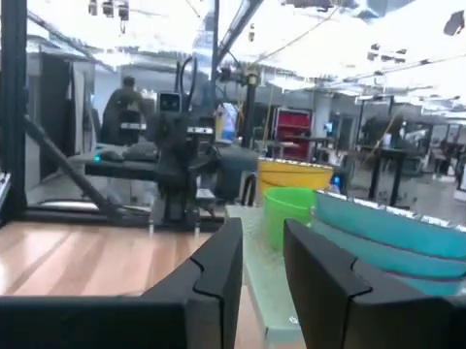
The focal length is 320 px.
- How far must the jaws travel forward to reach the level of the bowl seen at (419, 233) in centimetres?
- It's 8.0 cm.
- Check the wrist cam and decide if the hand goes up or down to aim at the bowl seen at (419, 233).
- Direction: down.
- How far to the left or right of where the gripper is pointing is the bowl seen at (419, 233) in centimetres?
- Approximately 11.1 cm right.
